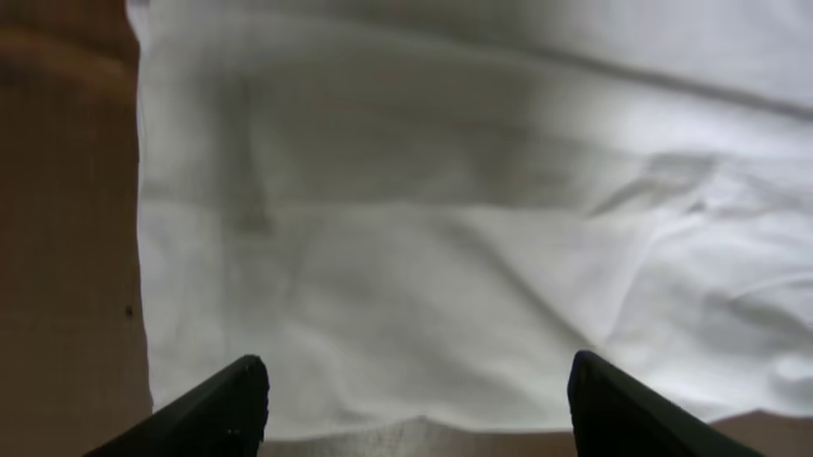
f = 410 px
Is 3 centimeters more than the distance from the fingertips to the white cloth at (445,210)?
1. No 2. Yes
1
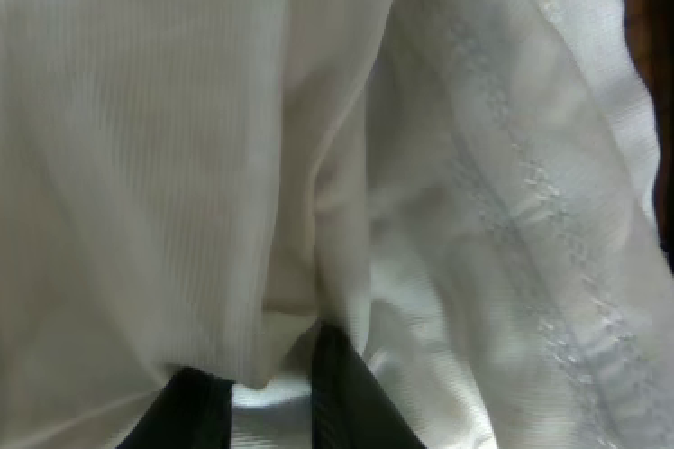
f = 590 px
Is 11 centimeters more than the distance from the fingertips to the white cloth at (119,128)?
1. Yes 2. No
1
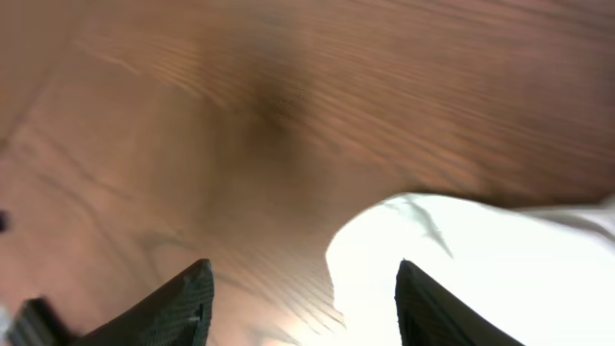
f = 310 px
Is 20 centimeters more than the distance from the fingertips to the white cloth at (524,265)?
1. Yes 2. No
2
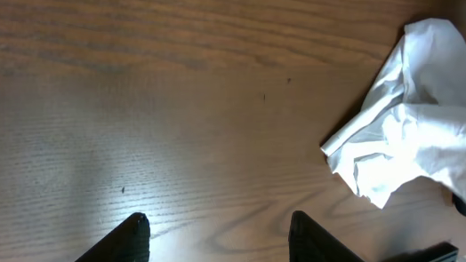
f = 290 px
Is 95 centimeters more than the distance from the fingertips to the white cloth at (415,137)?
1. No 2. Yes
2
